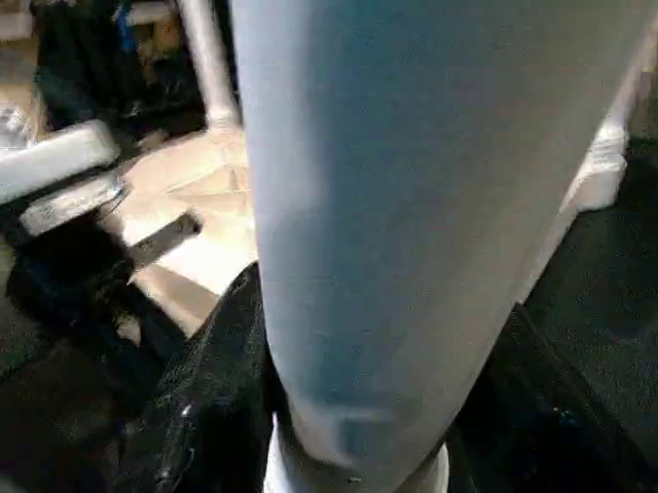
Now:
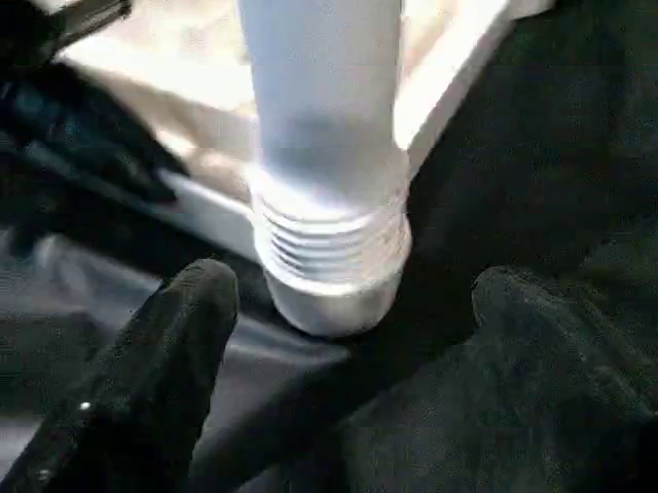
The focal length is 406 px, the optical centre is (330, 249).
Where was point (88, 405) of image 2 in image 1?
on the gripper
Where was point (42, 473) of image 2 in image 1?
on the gripper
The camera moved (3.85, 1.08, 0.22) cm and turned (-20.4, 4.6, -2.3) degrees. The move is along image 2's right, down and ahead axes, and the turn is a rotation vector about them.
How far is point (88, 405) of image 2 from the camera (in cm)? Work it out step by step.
Match in image 1: it moves with the camera, so can't triangulate
Depth ≈ 5.6 cm
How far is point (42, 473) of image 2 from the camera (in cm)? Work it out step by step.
Match in image 1: it moves with the camera, so can't triangulate
Depth ≈ 5.0 cm
